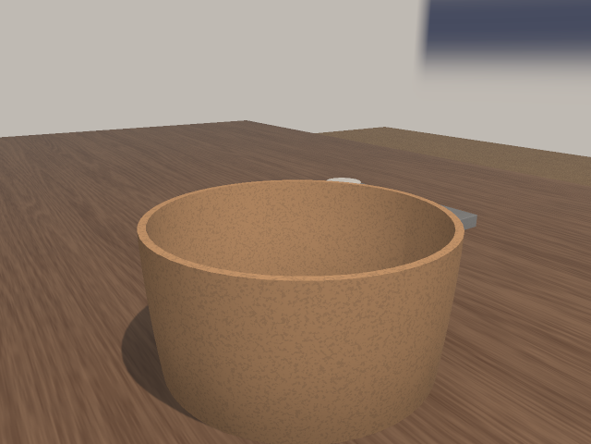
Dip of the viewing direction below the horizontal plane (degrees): 18°
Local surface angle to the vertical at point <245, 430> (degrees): 7°
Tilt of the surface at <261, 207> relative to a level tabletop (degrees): 88°
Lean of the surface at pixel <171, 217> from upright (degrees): 1°
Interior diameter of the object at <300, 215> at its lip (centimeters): 14.0 cm
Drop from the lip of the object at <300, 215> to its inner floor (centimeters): 6.7 cm
